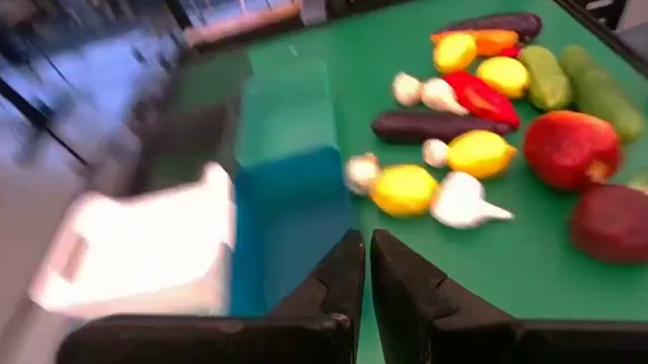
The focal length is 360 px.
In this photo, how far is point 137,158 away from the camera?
571 mm

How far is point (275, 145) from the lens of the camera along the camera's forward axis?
0.446 metres

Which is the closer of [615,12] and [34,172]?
[615,12]

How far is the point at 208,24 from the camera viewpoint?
84.6 cm

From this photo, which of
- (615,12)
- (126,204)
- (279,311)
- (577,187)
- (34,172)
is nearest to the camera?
(279,311)

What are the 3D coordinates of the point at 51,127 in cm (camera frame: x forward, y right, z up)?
(258.1, -193.4, 38.5)

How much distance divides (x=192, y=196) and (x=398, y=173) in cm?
22.5

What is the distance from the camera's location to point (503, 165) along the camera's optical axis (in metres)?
0.377

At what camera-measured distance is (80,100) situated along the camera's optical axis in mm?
2780

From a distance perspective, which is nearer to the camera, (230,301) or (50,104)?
(230,301)

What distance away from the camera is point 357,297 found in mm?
66

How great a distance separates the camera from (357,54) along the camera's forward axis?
618 millimetres

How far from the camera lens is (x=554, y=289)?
0.309 metres

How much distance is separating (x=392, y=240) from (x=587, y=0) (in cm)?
88.8

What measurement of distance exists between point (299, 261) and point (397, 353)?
1.064 ft

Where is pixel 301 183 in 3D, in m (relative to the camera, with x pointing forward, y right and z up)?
(0.440, -0.027, -0.001)

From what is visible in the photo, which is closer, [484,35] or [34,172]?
[484,35]

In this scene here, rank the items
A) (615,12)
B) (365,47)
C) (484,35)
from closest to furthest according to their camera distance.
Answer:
1. (484,35)
2. (365,47)
3. (615,12)

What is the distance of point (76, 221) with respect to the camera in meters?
0.426

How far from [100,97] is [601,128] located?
314.7cm

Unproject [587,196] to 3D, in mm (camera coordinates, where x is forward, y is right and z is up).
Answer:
(299, 228, -12)

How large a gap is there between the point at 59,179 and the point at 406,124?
2399mm

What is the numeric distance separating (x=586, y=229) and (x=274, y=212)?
0.322 metres
